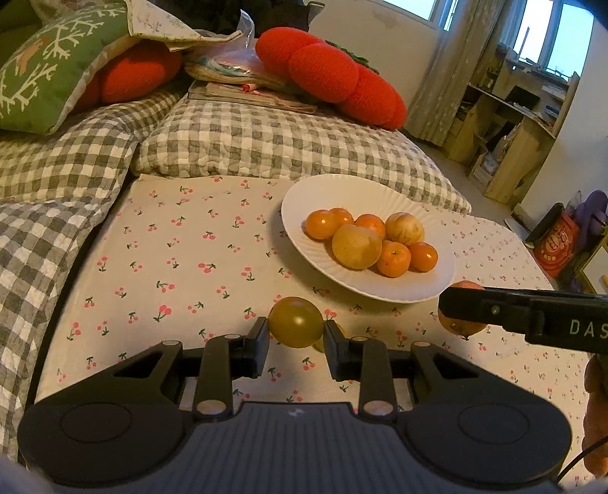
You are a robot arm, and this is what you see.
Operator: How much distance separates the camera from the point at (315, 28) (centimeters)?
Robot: 162
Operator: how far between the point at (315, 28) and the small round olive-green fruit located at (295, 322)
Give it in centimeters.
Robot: 233
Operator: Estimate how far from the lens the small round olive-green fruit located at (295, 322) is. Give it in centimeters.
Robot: 14
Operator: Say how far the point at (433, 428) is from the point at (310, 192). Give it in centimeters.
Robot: 31
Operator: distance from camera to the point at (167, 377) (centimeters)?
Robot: 7
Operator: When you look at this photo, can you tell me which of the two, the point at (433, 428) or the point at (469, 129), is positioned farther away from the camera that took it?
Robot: point at (469, 129)
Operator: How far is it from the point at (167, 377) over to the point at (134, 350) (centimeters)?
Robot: 16
